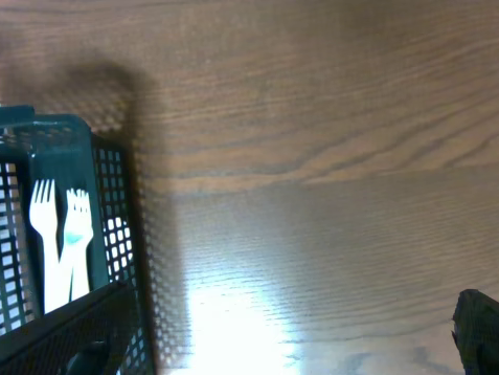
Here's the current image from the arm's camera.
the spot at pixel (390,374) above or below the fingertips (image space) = below
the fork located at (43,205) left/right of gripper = left
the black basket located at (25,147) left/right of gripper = left
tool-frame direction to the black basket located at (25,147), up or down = down
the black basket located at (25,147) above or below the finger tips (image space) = above
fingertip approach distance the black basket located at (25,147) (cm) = 23.3
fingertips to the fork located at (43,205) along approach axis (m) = 0.225
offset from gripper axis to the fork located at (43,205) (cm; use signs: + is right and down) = -25.1, 8.6
